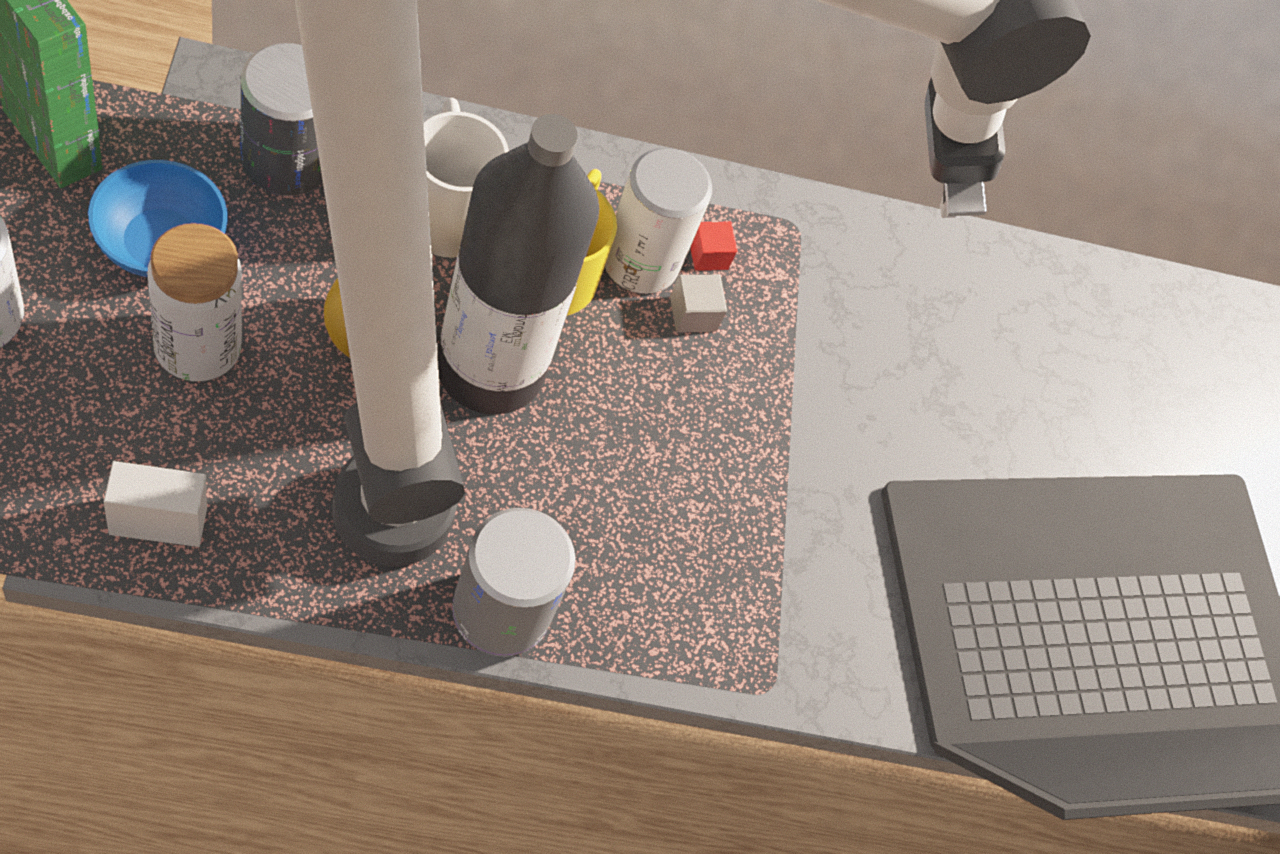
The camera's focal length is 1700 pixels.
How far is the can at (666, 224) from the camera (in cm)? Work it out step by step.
Actual size ≈ 6.4 cm
Edges: (618, 207), (694, 234)
Apparent size = √((694 − 618)² + (234 − 207)²) = 81 px
Depth = focal length × actual size ÷ apparent size = 1700 × 6.4 ÷ 81 = 134.3 cm
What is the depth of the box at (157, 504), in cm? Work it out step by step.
Actual size ≈ 6.9 cm
Edges: (105, 497), (205, 511)
Apparent size = √((205 − 105)² + (511 − 497)²) = 101 px
Depth = focal length × actual size ÷ apparent size = 1700 × 6.9 ÷ 101 = 116.1 cm
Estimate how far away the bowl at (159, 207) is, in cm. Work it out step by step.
Actual size ≈ 10.0 cm
Edges: (97, 243), (209, 179)
Apparent size = √((209 − 97)² + (243 − 179)²) = 129 px
Depth = focal length × actual size ÷ apparent size = 1700 × 10.0 ÷ 129 = 131.8 cm
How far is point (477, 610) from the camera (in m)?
1.194
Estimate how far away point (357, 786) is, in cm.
205.7
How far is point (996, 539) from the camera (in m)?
1.374
